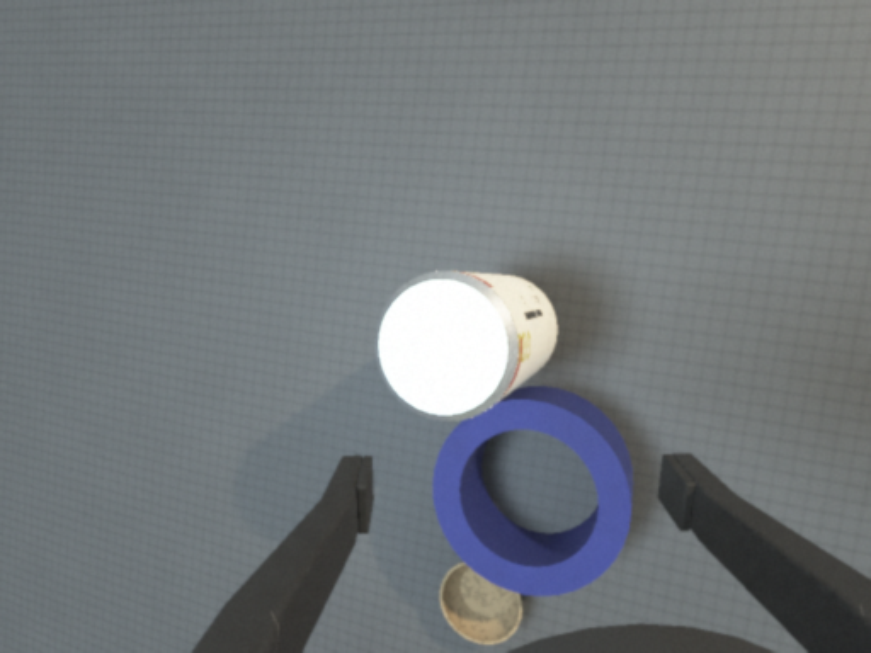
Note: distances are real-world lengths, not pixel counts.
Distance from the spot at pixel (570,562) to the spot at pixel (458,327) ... 15.4 centimetres
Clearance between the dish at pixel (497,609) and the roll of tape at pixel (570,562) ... 0.7 centimetres
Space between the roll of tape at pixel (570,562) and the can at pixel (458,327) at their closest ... 0.5 centimetres
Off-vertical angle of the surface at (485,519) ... 0 degrees
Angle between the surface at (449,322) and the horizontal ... 0 degrees
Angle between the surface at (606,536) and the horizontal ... 0 degrees
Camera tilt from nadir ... 20 degrees
